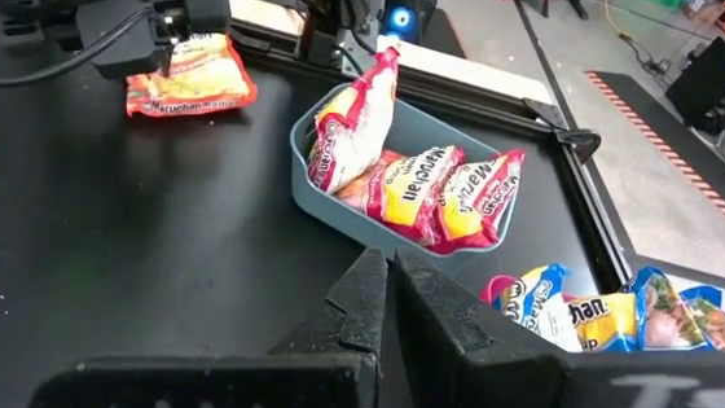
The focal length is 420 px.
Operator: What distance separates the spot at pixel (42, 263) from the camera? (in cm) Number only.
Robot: 31.1
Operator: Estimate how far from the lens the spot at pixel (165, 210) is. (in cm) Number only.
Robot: 37.1
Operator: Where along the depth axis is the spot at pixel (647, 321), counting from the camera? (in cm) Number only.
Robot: 29.3
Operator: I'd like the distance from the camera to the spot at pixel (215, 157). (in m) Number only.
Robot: 0.427
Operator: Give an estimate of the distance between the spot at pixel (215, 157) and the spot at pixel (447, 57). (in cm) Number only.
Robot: 44.9
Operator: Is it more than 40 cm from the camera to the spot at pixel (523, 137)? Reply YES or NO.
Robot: YES
